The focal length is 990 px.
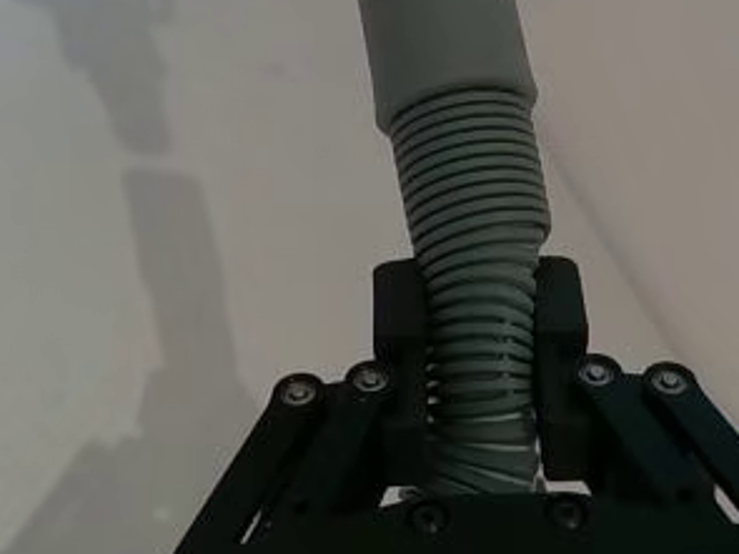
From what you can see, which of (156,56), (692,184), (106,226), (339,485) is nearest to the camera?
(339,485)

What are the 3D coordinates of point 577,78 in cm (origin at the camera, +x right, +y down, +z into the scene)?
(12.4, -11.8, 57.3)

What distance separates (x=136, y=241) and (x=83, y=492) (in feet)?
0.287

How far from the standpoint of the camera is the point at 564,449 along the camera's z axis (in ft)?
0.502

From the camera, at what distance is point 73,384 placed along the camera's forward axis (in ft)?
0.810

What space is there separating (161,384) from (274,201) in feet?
0.322

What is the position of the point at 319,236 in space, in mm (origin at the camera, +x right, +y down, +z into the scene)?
(-17, -15, 350)

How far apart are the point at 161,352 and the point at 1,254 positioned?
0.049 m

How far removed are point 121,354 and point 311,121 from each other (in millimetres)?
153

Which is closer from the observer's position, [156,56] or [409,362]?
[409,362]

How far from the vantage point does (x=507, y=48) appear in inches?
6.58

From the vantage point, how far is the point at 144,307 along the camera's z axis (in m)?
0.280

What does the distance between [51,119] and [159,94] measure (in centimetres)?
4.9

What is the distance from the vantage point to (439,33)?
0.544 feet

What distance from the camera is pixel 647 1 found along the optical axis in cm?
53.8

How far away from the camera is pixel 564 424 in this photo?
15.0cm

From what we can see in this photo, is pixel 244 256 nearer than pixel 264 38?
Yes

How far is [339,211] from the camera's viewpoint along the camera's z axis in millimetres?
365

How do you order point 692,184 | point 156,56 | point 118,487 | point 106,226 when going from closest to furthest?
point 118,487
point 106,226
point 156,56
point 692,184

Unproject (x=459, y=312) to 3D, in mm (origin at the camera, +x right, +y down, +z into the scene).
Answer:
(15, 5, 160)

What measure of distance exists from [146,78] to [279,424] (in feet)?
0.726

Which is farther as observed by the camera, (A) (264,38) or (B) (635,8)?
(B) (635,8)

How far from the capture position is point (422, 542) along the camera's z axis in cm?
12.2
